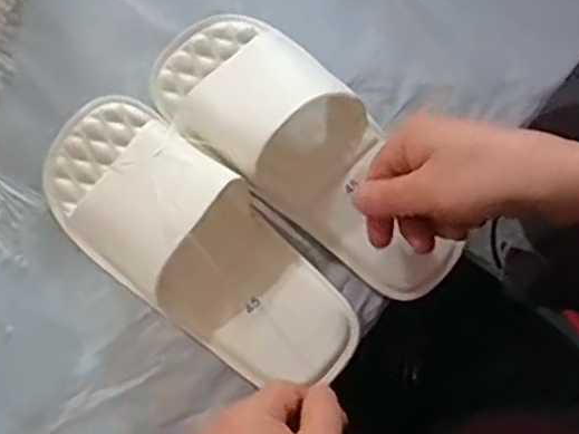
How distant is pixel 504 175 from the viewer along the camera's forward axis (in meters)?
0.40

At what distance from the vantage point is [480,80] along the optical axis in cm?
54.5

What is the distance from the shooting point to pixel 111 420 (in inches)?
18.59

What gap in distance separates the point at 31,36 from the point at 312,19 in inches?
7.79

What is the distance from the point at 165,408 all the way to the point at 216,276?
0.291 feet

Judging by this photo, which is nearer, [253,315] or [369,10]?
[253,315]

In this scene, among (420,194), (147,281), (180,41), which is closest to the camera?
(420,194)

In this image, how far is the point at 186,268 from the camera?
1.578 ft

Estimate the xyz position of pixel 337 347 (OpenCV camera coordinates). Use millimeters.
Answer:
(30, 81, 474)

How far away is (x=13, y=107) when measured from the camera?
51.7 centimetres

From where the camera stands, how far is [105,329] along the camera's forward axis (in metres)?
0.49

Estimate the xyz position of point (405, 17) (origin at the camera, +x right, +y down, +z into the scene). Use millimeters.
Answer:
(84, -145, 551)

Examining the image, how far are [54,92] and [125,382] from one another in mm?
205

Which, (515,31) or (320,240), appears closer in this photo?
(320,240)

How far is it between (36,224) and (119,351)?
0.330 feet

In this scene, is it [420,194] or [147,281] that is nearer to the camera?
[420,194]

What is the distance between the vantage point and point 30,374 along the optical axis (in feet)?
1.56

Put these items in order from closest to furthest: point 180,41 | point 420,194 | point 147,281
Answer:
1. point 420,194
2. point 147,281
3. point 180,41

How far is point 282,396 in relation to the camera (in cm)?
40.9

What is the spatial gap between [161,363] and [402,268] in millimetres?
167

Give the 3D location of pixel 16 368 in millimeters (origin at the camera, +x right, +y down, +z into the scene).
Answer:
(-173, 96, 476)

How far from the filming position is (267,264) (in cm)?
48.5

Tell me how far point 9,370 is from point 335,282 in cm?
21.5
